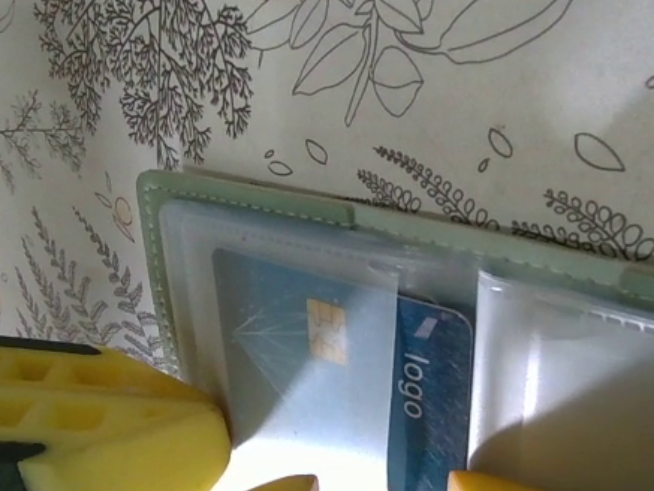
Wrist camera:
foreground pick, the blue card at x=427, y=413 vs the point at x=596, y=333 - the point at x=596, y=333
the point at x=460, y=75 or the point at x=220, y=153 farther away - the point at x=220, y=153
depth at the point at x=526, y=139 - 0.08 m
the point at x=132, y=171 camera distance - 0.15 m
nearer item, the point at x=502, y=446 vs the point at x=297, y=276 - the point at x=502, y=446
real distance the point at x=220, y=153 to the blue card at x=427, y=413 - 0.06 m
